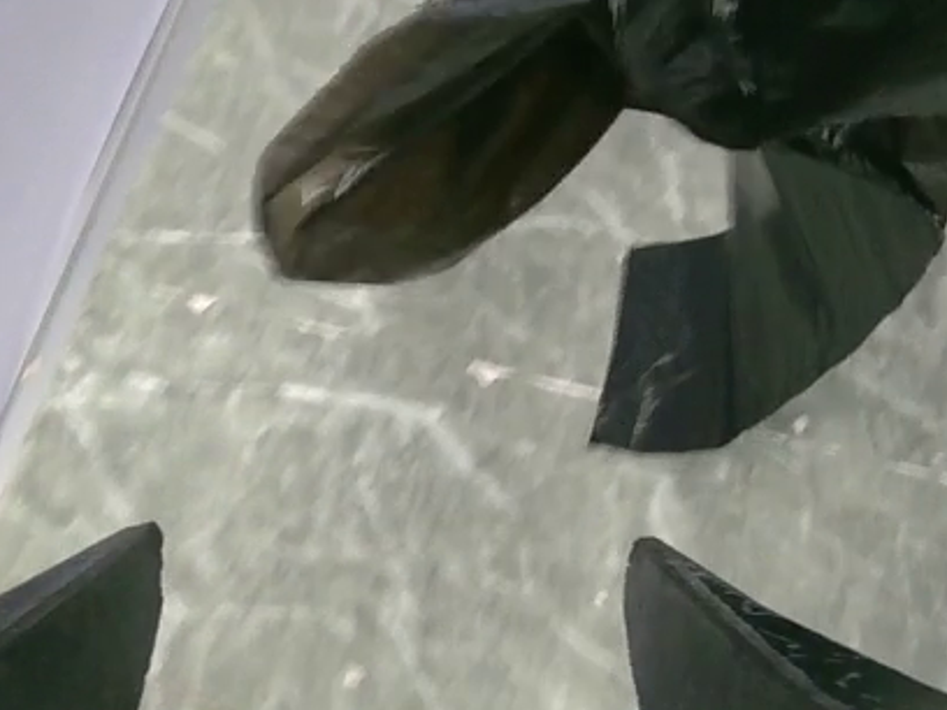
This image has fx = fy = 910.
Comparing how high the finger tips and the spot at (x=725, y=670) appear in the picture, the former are higher.
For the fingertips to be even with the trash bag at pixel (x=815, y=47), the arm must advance 7.1 cm.
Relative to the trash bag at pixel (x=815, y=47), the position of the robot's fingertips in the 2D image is lower.
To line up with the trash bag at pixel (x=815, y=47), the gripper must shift right.
